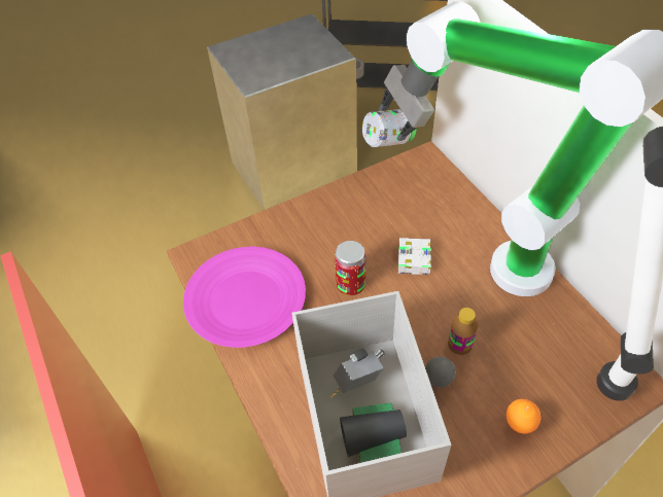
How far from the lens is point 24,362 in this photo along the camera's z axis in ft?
7.010

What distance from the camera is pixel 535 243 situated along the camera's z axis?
1.205 meters

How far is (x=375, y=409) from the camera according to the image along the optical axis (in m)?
1.160

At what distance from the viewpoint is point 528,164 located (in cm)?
134.3

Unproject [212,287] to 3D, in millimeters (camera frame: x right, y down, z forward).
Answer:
(-258, 85, 1385)

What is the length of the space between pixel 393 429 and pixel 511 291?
426mm

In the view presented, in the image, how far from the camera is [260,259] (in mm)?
1419

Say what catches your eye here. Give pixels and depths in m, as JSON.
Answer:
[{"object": "plate", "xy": [244, 296], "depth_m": 1.369}, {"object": "bottle", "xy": [462, 331], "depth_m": 1.202}, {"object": "ball", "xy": [441, 371], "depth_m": 1.181}, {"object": "jar", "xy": [385, 128], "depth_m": 1.419}]

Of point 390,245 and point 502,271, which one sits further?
point 390,245

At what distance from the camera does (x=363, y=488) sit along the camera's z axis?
3.427 ft

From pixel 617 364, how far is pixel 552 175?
1.227 ft

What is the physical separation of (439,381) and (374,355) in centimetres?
13.1

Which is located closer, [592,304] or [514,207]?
[514,207]

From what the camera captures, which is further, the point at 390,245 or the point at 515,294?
the point at 390,245

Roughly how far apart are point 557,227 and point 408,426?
0.472 m

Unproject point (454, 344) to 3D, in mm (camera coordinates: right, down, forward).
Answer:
(245, 190, 1244)

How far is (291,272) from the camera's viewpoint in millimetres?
1388

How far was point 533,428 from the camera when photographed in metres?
1.125
